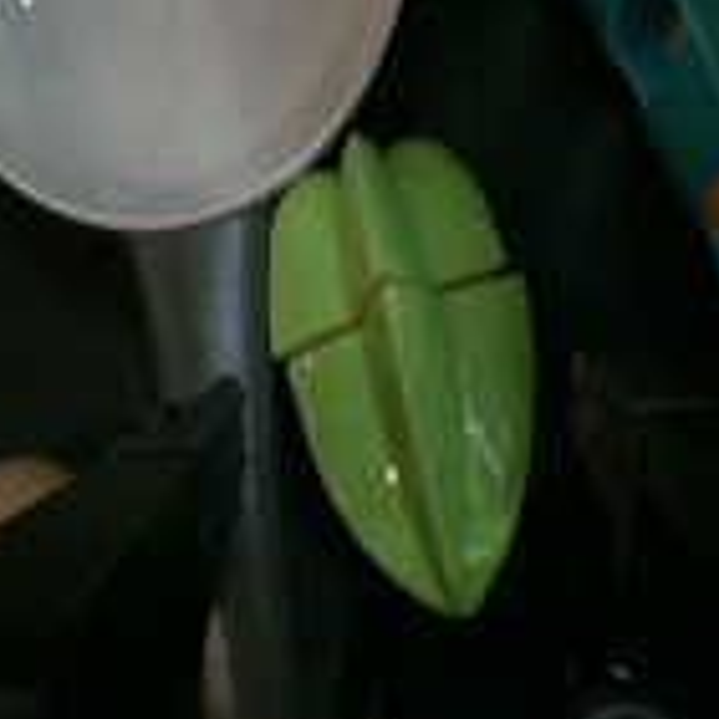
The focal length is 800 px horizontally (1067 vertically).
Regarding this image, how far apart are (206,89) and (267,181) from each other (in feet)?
0.094

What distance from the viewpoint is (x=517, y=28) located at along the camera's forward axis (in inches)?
7.82

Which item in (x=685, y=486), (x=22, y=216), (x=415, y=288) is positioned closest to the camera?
(x=685, y=486)

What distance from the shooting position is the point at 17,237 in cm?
19.7

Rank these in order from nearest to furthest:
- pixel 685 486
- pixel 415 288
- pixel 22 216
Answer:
1. pixel 685 486
2. pixel 415 288
3. pixel 22 216

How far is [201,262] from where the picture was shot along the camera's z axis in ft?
0.570

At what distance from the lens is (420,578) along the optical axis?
0.510 ft

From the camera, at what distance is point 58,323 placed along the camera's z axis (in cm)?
19.5

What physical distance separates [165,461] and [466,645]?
95 millimetres

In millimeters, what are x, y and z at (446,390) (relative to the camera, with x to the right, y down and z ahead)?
(16, 4, 151)

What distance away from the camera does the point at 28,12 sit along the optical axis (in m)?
0.186

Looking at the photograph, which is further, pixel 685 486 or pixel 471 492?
pixel 471 492

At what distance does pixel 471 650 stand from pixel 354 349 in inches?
2.41

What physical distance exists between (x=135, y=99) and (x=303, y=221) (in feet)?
0.167

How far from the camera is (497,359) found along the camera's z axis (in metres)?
0.157

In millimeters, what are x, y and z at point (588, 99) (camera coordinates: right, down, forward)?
(57, -48, 196)

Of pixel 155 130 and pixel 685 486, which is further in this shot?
pixel 155 130

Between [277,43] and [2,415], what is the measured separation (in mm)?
94

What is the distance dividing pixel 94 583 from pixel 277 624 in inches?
3.71

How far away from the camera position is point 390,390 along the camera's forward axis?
0.498ft

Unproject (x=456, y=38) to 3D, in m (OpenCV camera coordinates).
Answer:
(0.024, -0.061, 0.198)

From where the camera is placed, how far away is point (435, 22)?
0.652 ft
